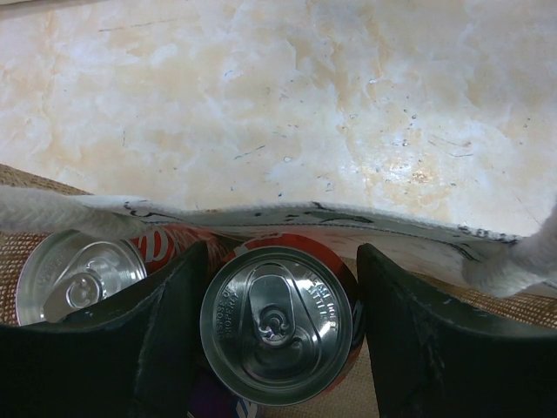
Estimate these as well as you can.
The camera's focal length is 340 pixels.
Please compare the surface at [521, 14] and the surface at [384, 313] and say which is nearer to the camera.
=> The surface at [384, 313], by the look of it.
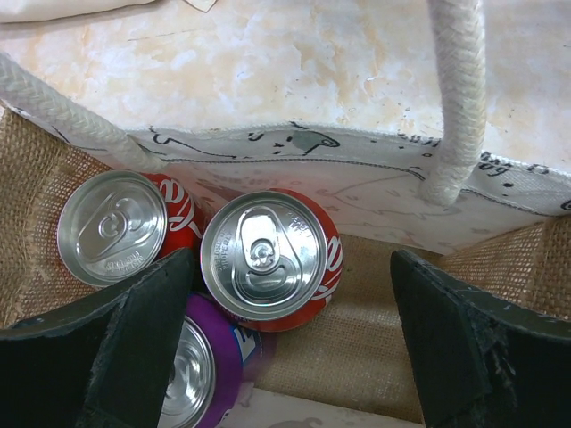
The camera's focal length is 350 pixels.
Please compare the surface at [35, 188] and the surface at [380, 275] and say which is nearer to the camera.
=> The surface at [35, 188], by the look of it.
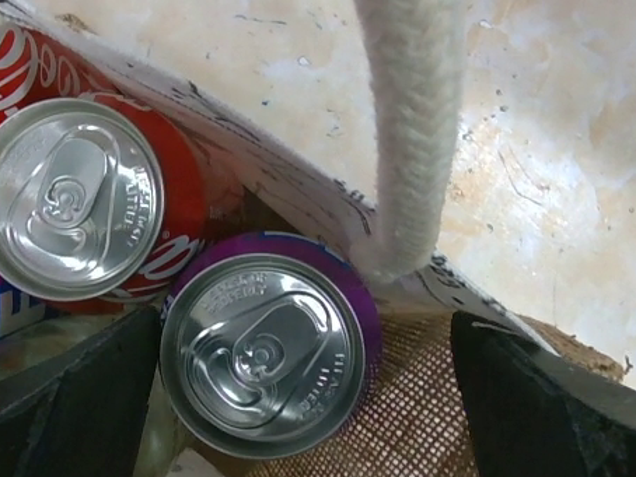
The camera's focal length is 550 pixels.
Please compare the surface at [161, 161] and the surface at [552, 93] and say which is nearer to the camera.
=> The surface at [161, 161], by the look of it.
